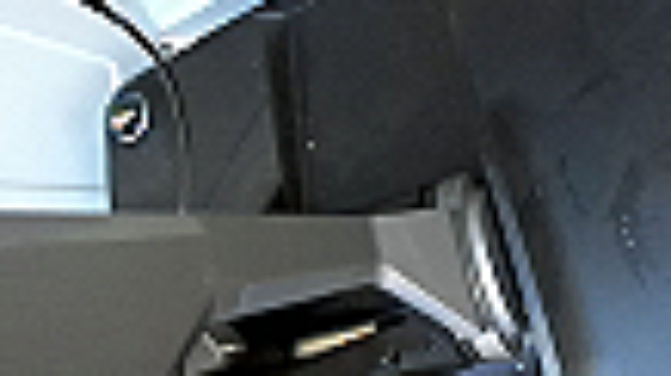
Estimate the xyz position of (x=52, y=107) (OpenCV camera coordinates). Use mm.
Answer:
(-339, -97, 682)

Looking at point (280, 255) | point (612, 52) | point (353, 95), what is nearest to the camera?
point (280, 255)

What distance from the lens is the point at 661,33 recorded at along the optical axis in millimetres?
361

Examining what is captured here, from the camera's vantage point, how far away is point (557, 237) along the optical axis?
37.4 centimetres

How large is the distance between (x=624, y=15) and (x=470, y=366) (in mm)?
276

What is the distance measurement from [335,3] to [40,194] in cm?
39.1

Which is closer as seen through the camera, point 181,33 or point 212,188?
point 212,188

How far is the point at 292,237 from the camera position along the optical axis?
201 mm

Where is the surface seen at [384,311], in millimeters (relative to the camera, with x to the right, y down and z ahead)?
(26, 64, 279)

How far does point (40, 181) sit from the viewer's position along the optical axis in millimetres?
637

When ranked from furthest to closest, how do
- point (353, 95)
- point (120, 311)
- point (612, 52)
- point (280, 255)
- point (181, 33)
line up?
point (181, 33)
point (353, 95)
point (612, 52)
point (280, 255)
point (120, 311)

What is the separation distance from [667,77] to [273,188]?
33.5 centimetres

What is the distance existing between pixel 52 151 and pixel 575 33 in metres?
0.585

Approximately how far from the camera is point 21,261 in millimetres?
111

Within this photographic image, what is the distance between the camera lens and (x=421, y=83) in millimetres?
483

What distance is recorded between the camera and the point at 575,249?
0.367 m

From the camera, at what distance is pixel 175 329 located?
138mm

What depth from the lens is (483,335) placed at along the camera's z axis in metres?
0.315

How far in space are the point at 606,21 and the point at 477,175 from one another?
6.01 inches

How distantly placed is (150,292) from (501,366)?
35.1cm

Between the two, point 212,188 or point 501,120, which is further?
point 212,188

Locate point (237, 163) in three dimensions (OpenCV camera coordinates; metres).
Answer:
(-0.094, -0.024, 0.535)
